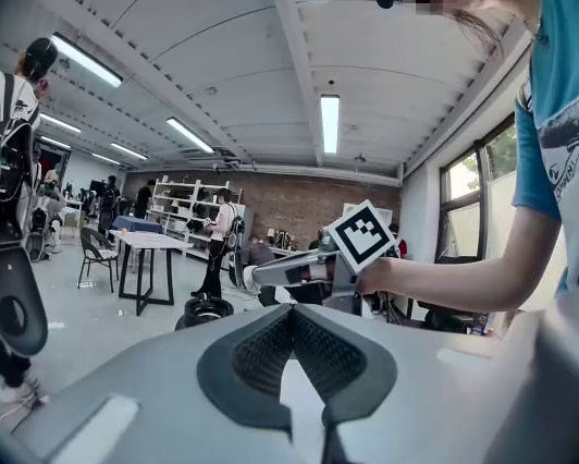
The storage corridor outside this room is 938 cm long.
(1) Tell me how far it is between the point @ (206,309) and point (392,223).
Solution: Straight line: 12.1 ft.
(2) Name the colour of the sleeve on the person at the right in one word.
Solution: Blue
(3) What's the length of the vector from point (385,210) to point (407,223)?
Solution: About 1.7 ft apart.
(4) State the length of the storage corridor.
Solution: The storage corridor is 938 cm long.
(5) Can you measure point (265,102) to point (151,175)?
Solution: Close to 16.7 ft.
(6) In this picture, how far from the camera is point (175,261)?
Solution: Close to 10.0 ft.
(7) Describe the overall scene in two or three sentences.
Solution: A wide-angle view shows a large indoor workspace with a glossy floor, long ceiling lights, a brick wall at the back and windows on the right. Several people are standing around the room among tables, chairs and shelves, some with equipment on their backs. In the foreground are dark gripper jaws, and a person on the right is holding a device with a square black-and-white marker.
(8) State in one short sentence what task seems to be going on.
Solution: People seem to be using hand-held grippers with markers, perhaps to record demonstrations.
